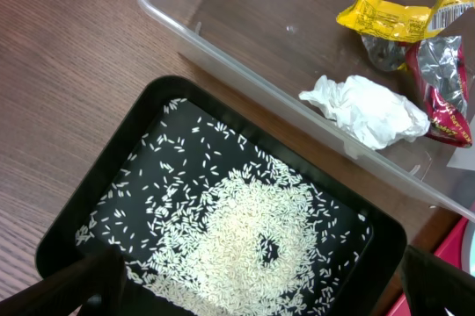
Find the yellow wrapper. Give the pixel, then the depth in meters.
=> [397, 17], 0.250 m
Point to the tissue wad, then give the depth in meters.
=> [366, 111], 0.256 m
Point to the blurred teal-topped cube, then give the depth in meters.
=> I don't see a blurred teal-topped cube.
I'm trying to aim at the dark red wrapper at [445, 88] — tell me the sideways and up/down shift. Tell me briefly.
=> 0.157 m right and 0.019 m up, roughly.
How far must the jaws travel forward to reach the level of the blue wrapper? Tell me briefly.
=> This photo doesn't show any blue wrapper.
